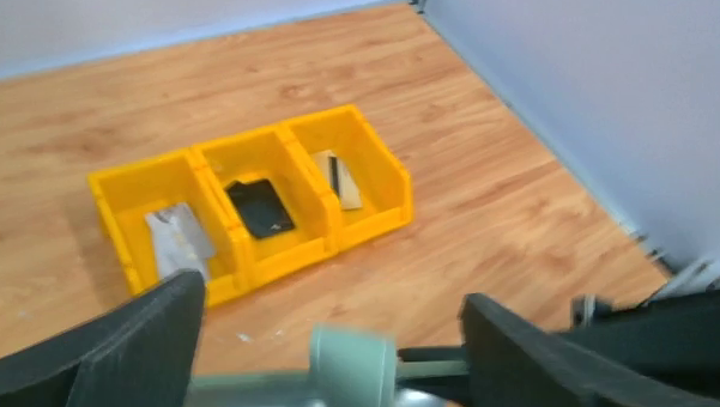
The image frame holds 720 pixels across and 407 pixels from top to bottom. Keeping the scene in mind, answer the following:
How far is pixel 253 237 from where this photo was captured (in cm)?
64.2

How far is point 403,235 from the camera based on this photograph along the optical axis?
28.27 inches

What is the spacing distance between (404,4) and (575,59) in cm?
35.1

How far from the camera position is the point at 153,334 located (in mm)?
107

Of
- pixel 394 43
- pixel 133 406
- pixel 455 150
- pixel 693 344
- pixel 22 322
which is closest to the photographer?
pixel 133 406

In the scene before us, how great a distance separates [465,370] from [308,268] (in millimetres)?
469

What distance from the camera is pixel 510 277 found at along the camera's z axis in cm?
72.9

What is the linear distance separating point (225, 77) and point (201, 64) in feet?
0.146

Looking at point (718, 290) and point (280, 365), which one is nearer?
point (718, 290)

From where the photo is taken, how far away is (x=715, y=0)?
0.737 m

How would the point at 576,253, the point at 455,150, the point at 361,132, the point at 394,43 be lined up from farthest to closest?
the point at 394,43
the point at 455,150
the point at 576,253
the point at 361,132

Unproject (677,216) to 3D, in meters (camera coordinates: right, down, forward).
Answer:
(0.520, 0.022, 0.873)

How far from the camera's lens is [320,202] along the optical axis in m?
0.613

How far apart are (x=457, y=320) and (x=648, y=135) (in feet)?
1.561

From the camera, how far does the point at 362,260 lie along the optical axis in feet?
2.209

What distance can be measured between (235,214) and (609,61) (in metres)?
0.670

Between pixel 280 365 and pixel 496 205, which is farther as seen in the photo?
pixel 496 205

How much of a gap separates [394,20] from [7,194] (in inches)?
28.75

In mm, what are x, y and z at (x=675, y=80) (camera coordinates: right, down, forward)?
(472, -183, 808)

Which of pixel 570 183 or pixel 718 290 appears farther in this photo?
pixel 570 183

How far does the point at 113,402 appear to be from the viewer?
0.087 metres

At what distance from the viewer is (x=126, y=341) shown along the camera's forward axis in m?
0.095

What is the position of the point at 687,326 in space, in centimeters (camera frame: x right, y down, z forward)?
(10.2, 3.9, 16.4)
